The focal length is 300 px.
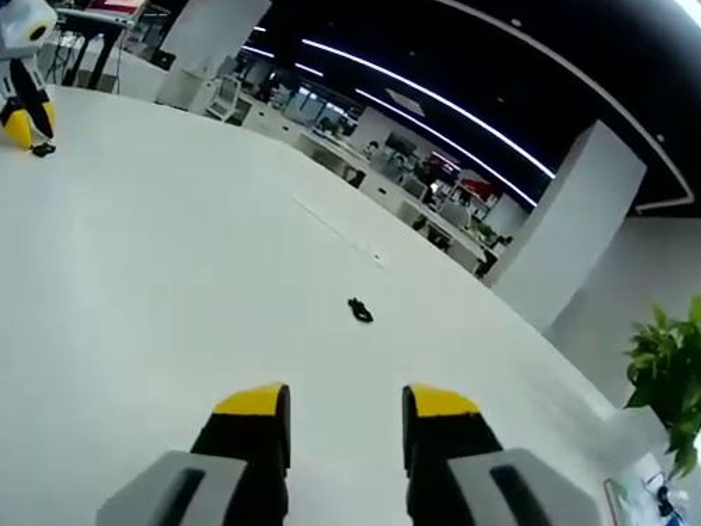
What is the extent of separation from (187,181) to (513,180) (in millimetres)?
4930

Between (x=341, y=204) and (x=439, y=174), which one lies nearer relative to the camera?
(x=341, y=204)

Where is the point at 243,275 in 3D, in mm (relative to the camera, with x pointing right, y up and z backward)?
(-94, -11, -249)

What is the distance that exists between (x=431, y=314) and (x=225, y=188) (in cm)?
35.9

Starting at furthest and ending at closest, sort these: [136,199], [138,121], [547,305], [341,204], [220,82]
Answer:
[220,82] > [547,305] > [341,204] > [138,121] > [136,199]

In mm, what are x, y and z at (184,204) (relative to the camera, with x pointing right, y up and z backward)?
(-181, 64, -282)

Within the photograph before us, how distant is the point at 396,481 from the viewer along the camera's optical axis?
0.486 feet

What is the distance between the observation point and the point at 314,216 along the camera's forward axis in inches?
20.27

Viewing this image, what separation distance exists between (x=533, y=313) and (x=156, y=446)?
9.666 feet

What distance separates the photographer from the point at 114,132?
12.16 inches

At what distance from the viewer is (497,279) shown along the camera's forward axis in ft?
8.23

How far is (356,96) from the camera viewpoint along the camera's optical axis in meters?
4.72

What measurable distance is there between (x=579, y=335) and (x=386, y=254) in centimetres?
279.9

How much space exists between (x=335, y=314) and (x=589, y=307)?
315.4cm

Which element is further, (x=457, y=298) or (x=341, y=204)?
(x=341, y=204)

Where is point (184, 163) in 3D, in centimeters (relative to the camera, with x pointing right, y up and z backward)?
(-24.9, 14.9, -37.6)

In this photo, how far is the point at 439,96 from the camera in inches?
159.18

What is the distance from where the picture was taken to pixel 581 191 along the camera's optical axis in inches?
80.18

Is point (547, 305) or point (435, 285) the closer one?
point (435, 285)

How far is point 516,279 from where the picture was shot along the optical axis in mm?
2415

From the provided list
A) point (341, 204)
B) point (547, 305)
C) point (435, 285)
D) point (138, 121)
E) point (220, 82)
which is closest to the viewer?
point (138, 121)

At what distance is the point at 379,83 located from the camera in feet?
14.37

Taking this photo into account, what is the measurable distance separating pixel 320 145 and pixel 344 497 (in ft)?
9.77
